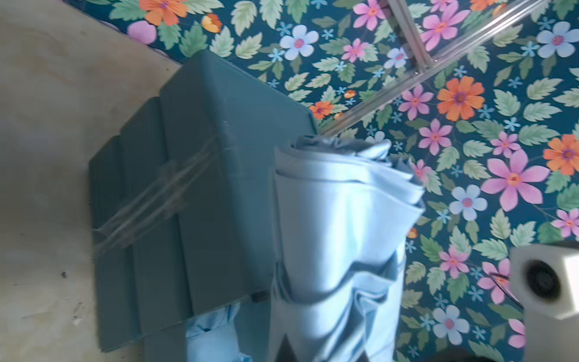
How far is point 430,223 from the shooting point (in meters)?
0.771

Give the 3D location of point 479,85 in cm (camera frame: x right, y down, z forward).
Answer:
(51.4, -24.3, 72.2)

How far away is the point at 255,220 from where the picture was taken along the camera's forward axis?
0.759ft

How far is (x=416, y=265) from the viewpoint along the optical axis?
0.784 m

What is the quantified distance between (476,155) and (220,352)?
29.08 inches

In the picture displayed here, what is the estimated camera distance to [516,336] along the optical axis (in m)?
0.618

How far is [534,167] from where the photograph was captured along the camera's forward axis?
624 millimetres

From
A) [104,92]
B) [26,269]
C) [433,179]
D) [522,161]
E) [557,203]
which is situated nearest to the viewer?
[26,269]

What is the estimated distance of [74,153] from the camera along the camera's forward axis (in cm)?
38.8

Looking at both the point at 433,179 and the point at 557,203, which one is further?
the point at 433,179

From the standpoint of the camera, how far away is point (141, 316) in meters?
0.289

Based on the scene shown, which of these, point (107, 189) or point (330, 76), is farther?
point (330, 76)

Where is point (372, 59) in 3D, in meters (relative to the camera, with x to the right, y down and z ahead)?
(0.225, -0.306, 0.754)

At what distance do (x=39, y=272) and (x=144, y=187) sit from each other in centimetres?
12.7

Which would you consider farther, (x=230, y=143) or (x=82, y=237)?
(x=82, y=237)

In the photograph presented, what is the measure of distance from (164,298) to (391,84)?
0.819m

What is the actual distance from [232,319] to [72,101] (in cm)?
33.9

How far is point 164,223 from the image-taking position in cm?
28.2

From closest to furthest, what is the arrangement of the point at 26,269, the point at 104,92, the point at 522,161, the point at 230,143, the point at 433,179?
the point at 230,143 < the point at 26,269 < the point at 104,92 < the point at 522,161 < the point at 433,179

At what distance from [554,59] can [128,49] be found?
91.4 centimetres

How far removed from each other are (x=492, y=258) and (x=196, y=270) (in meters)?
0.722

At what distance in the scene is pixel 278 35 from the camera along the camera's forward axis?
2.050 feet

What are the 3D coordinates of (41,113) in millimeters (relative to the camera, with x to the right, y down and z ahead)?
(-287, -74, 380)
